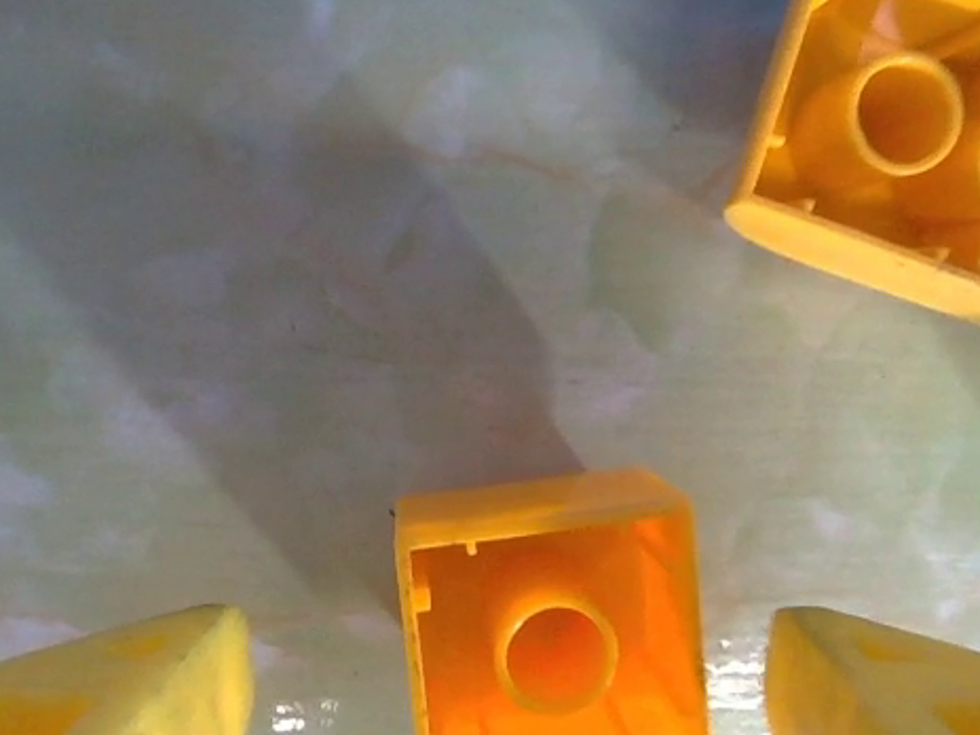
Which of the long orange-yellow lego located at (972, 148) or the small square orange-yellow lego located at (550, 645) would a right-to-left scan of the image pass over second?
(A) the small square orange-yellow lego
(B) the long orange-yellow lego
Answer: (A) the small square orange-yellow lego
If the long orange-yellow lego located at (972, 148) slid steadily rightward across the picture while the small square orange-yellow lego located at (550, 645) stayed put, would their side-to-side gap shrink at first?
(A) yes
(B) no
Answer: (B) no
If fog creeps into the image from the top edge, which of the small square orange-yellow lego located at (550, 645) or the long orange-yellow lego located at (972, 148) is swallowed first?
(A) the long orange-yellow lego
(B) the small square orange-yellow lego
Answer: (A) the long orange-yellow lego
